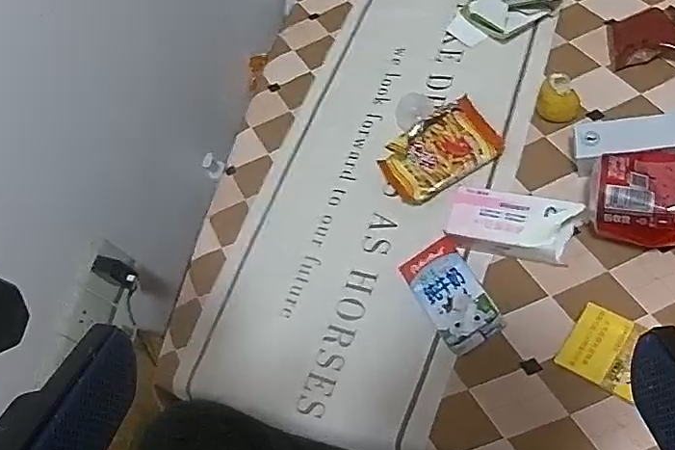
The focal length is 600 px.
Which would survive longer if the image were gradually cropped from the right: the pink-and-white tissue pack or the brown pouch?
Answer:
the pink-and-white tissue pack
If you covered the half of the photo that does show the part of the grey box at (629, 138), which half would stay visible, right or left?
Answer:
left
